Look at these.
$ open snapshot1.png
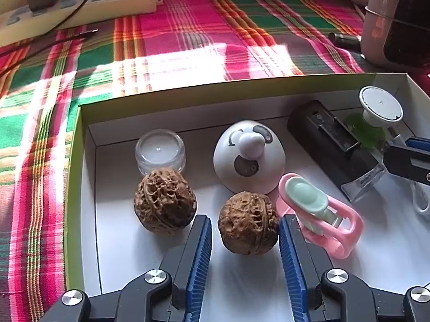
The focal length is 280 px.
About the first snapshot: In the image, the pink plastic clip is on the right.
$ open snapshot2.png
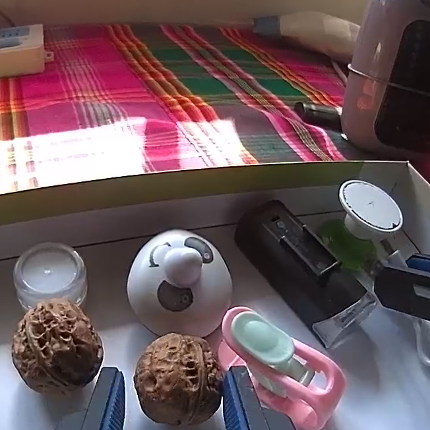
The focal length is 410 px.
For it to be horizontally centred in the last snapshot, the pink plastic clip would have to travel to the left.
